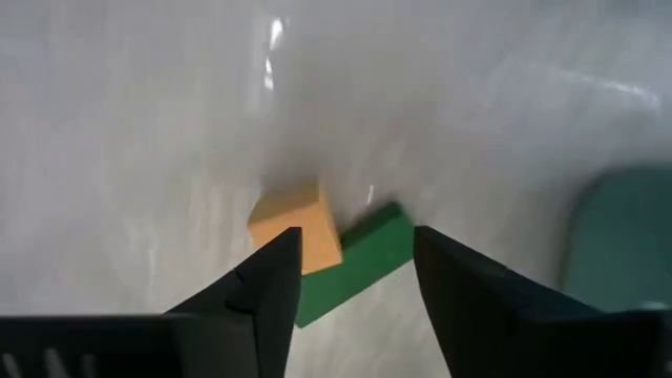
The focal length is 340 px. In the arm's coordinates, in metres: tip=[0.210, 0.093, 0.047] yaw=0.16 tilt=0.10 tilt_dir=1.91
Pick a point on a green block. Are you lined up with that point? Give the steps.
Green block: pixel (376, 243)
Spot straight below the gripper: (358, 194)
Error right in the picture ≈ 0.007 m
Error up in the picture ≈ -0.018 m
Picture right, in the arm's axes = (cos(yaw), sin(yaw)) = (cos(0.16), sin(0.16)) = (0.987, 0.159)
Picture up, in the arm's axes = (-sin(yaw), cos(yaw)) = (-0.159, 0.987)
Move = error right × picture right + error up × picture up = 0.007 × (0.987, 0.159) + (-0.018) × (-0.159, 0.987) = (0.010, -0.017) m
Goal = tip + move = (0.210, 0.093) + (0.010, -0.017) = (0.220, 0.076) m
Length of the move = √(0.010² + (-0.017)²) = 0.01972 m
Lined up (within 0.02 m)? 0.01972 < 0.02, so yes
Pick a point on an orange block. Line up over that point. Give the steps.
Orange block: pixel (295, 208)
Spot straight below the gripper: (358, 194)
Error right in the picture ≈ -0.026 m
Error up in the picture ≈ 0.003 m
Picture right, in the arm's axes = (cos(yaw), sin(yaw)) = (cos(0.16), sin(0.16)) = (0.987, 0.159)
Picture up, in the arm's axes = (-sin(yaw), cos(yaw)) = (-0.159, 0.987)
Move = error right × picture right + error up × picture up = -0.026 × (0.987, 0.159) + 0.003 × (-0.159, 0.987) = (-0.026, -0.001) m
Goal = tip + move = (0.210, 0.093) + (-0.026, -0.001) = (0.184, 0.092) m
Length of the move = √((-0.026)² + (-0.001)²) = 0.026 m
Already lined up (within 0.02 m)? 0.026 ≥ 0.02, so no
